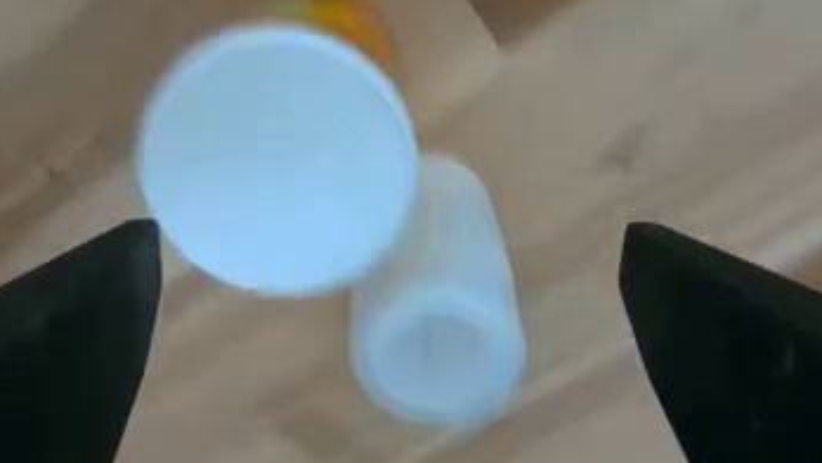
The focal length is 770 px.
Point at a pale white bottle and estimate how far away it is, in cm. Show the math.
Position in the image: (438, 315)
Opposite edges: (350, 290), (516, 290)
Apparent span = 516 − 350 = 166 px
Real span ≈ 3.1 cm
Depth = focal length × real span ÷ apparent span = 770 × 3.1 ÷ 166 = 14.4 cm
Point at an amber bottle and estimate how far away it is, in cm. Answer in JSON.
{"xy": [282, 152], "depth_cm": 10.8}
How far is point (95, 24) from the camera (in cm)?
17.9
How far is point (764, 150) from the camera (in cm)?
18.3
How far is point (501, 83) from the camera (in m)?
0.180
